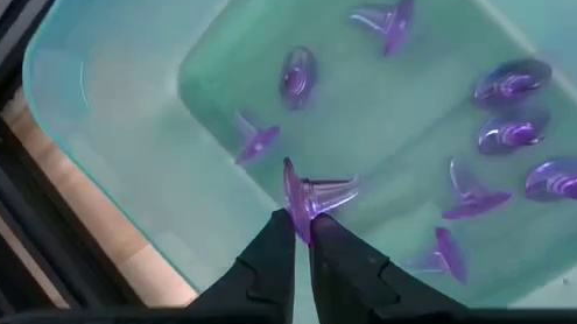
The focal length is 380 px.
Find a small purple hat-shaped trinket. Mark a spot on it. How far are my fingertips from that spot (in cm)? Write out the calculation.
Where the fingertips would meet: pixel (303, 229), depth ≈ 11.0 cm
Small purple hat-shaped trinket: pixel (563, 178), depth ≈ 13.3 cm
Ahead = object depth - fingertip depth = 13.3 - 11.0 = 2.3 cm
Right of the fingertips ≈ 9.5 cm
Down from the fingertips ≈ -1.3 cm
Total distance = √(ahead² + right² + down²) = √(2.3² + 9.5² + (-1.3)²) = 9.9 cm
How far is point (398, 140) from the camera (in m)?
0.146
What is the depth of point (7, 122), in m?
0.194
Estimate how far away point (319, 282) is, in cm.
8.5
